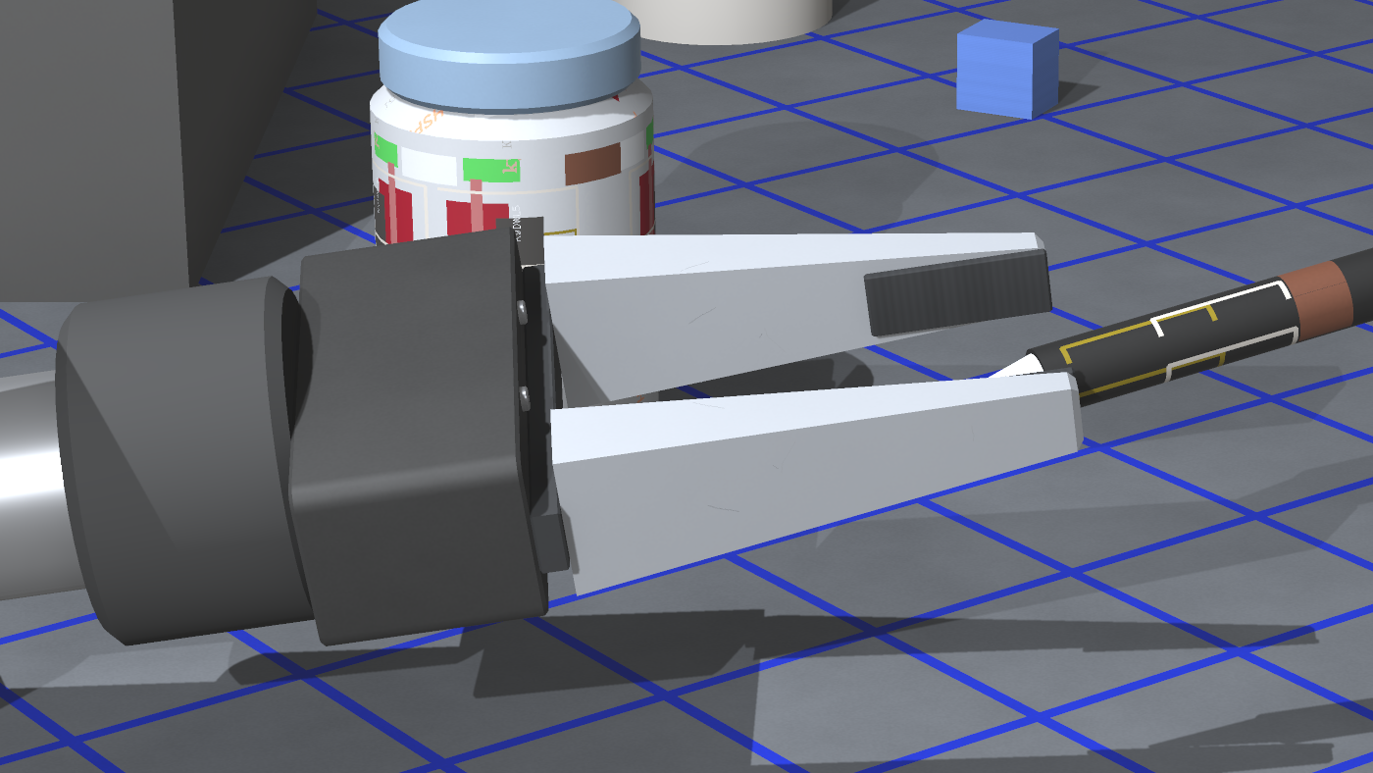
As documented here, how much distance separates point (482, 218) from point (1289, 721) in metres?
0.232

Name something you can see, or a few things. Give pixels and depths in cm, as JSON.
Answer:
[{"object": "block", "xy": [1007, 69], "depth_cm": 134.4}]

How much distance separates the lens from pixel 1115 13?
146.1cm

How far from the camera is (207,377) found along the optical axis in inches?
33.92

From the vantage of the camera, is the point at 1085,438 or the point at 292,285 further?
the point at 292,285

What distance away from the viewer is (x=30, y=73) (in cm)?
117.3

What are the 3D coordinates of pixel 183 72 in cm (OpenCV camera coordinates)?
(-13.8, -8.6, 118.4)

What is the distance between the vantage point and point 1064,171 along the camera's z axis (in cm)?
129.5

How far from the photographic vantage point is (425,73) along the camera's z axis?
3.349 feet

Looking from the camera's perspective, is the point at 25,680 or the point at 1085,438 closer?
the point at 25,680

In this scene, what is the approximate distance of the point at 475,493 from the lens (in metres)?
0.843

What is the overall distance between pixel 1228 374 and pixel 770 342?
0.247m

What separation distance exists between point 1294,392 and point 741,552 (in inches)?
6.94

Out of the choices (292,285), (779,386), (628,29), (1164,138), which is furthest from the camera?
(1164,138)

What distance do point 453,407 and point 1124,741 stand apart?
0.544 feet

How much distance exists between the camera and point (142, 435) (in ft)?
2.818

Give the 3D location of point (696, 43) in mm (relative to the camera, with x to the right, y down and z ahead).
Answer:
(3, -113, 1431)

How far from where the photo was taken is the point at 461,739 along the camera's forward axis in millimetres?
923
